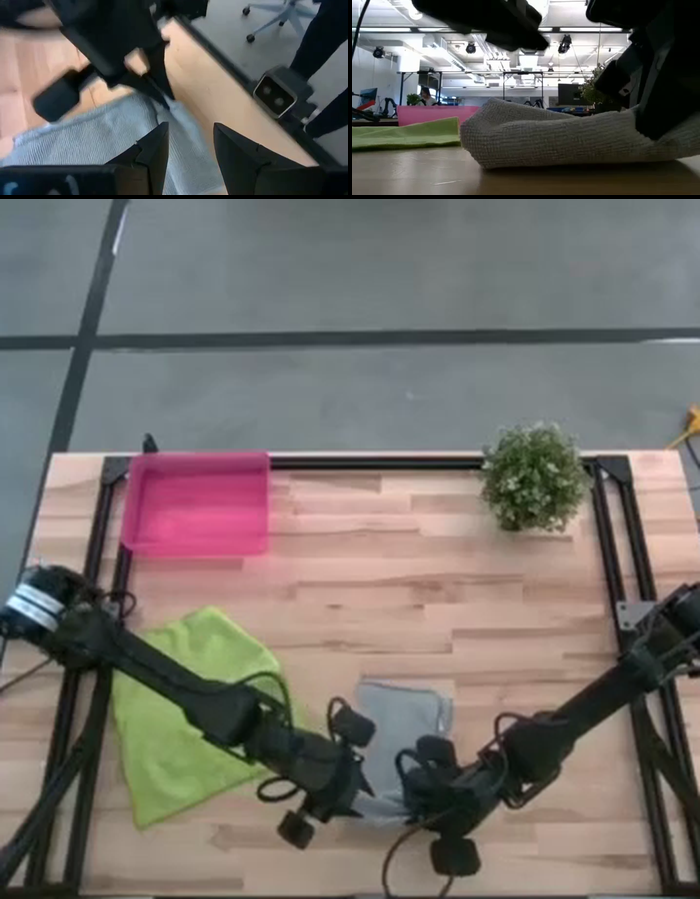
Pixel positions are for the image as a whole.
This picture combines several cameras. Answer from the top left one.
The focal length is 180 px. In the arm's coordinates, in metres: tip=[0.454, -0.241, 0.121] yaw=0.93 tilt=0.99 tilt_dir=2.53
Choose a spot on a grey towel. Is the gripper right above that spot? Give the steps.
Grey towel: at (87, 137)
Where the gripper would land: (189, 172)
Error right in the picture ≈ -0.123 m
Error up in the picture ≈ 0.040 m
Picture right, in the arm's axes = (cos(yaw), sin(yaw)) = (cos(0.93), sin(0.93)) = (0.598, 0.802)
Picture up, in the arm's axes = (-sin(yaw), cos(yaw)) = (-0.802, 0.598)
Move = error right · picture right + error up · picture up = -0.123 · (0.598, 0.802) + 0.040 · (-0.802, 0.598) = (-0.106, -0.075) m
Goal = tip + move = (0.454, -0.241) + (-0.106, -0.075) = (0.348, -0.316) m
Distance to move = √((-0.106)² + (-0.075)²) = 0.130 m
Lined up (within 0.02 m)? 0.130 ≥ 0.02, so no
